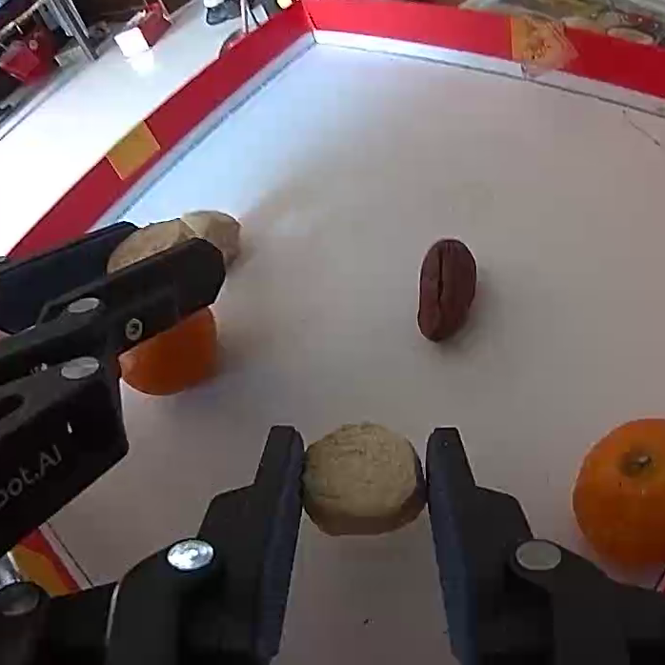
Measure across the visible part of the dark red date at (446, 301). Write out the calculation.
True span ≈ 3.0 cm
Endpoints: (444, 342), (450, 238)
Span in pixels = √((450 - 444)² + (342 - 238)²) = 104 px
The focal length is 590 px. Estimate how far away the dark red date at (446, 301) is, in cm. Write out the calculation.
Depth = focal length × true span / span in pixels = 590 × 3.0 / 104 = 17.0 cm
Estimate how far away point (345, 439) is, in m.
0.119
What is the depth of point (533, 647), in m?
0.065
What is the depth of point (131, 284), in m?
0.126
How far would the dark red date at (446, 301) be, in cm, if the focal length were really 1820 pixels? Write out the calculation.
Depth = focal length × true span / span in pixels = 1820 × 3.0 / 104 = 52.5 cm
